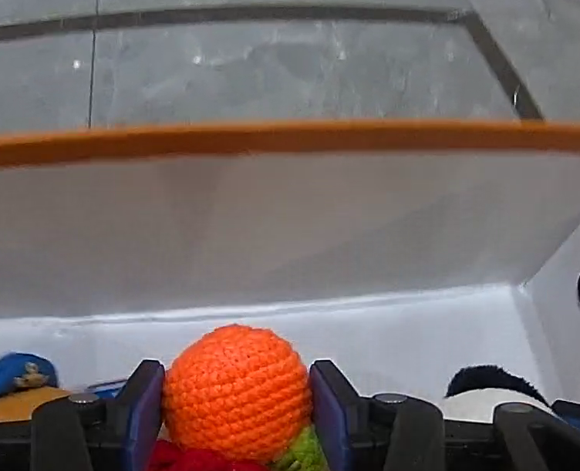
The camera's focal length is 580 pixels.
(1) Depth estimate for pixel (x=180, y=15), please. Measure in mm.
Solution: 1002
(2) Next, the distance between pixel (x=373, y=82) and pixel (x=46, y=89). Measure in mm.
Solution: 553
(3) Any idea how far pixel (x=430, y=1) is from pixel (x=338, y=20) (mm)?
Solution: 241
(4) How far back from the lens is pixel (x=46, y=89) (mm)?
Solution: 863
